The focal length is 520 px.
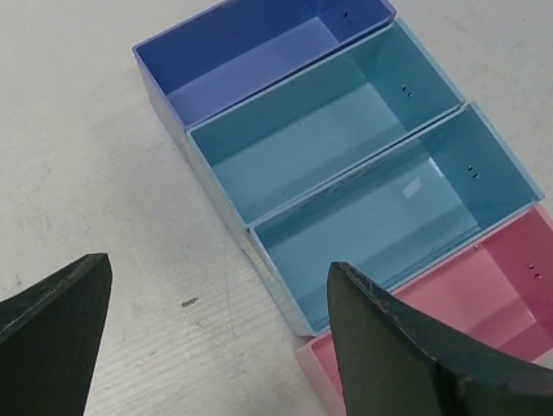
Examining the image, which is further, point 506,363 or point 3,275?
point 3,275

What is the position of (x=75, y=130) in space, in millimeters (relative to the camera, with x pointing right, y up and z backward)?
(-158, 61, -393)

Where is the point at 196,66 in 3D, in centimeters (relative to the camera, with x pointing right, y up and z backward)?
(-6.2, 11.0, -39.5)

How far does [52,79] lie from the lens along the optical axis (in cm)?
40.5

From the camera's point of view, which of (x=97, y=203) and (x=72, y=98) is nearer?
(x=97, y=203)

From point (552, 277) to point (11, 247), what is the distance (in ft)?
1.212

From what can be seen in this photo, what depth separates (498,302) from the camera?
374 millimetres

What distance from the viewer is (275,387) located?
0.348m

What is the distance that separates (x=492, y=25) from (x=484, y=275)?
0.219 meters

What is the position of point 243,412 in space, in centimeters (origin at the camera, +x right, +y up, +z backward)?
(-2.2, -13.7, -34.1)

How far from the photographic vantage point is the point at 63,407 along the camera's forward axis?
109 millimetres

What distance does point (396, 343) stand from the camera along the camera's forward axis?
0.286 feet

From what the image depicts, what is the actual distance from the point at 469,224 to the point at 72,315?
1.096ft

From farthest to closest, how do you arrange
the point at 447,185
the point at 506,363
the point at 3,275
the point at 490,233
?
the point at 447,185 > the point at 3,275 > the point at 490,233 > the point at 506,363

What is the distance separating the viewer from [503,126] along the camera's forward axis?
0.423 m

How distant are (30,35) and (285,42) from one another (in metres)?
0.214

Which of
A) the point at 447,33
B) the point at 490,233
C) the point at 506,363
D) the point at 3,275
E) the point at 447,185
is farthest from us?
the point at 447,33

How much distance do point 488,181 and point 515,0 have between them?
0.204 metres

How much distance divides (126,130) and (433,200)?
24.1 cm

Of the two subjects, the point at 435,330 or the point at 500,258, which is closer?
the point at 435,330

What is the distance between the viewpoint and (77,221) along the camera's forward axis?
37.1cm

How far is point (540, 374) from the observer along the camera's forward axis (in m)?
0.074

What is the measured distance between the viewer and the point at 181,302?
36.0cm
